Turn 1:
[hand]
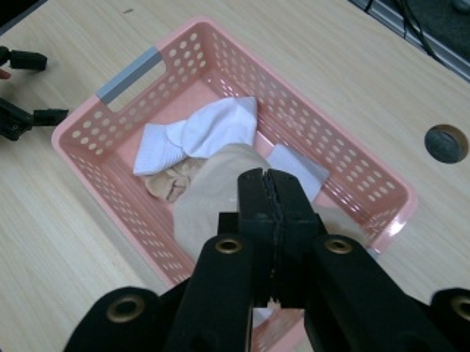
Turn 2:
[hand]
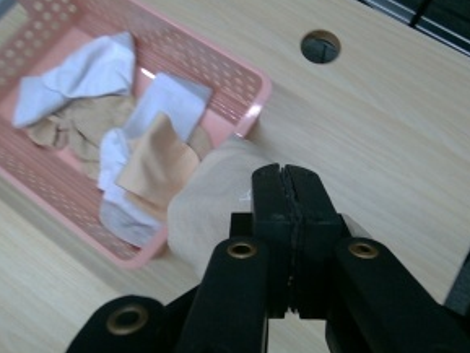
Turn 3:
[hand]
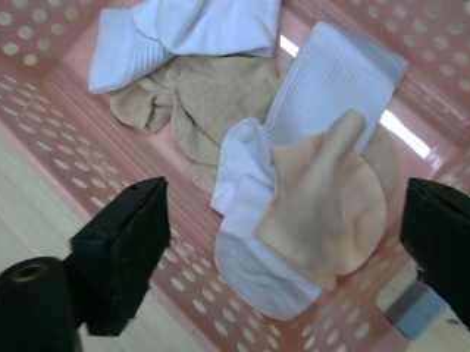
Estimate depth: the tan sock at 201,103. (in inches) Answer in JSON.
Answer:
{"estimate_in": 8.4}
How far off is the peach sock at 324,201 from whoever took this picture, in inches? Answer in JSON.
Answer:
{"estimate_in": 6.1}
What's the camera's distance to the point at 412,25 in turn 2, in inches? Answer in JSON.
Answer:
{"estimate_in": 42.2}
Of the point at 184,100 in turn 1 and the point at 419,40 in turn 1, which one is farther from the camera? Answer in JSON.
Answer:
{"estimate": "point at 419,40 in turn 1"}
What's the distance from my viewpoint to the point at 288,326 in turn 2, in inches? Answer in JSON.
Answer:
{"estimate_in": 13.5}
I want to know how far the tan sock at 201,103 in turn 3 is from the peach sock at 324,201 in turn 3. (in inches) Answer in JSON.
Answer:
{"estimate_in": 4.2}
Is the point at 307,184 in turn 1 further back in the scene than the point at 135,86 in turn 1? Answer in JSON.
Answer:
{"estimate": false}
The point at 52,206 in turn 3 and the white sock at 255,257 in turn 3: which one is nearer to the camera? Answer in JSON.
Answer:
{"estimate": "white sock at 255,257 in turn 3"}
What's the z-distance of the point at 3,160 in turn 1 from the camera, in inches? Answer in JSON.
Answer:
{"estimate_in": 16.0}
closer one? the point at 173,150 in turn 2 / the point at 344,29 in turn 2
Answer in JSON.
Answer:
{"estimate": "point at 173,150 in turn 2"}
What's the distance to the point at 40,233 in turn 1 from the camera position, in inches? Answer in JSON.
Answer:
{"estimate_in": 14.8}
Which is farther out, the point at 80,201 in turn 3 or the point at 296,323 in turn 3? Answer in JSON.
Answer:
{"estimate": "point at 296,323 in turn 3"}
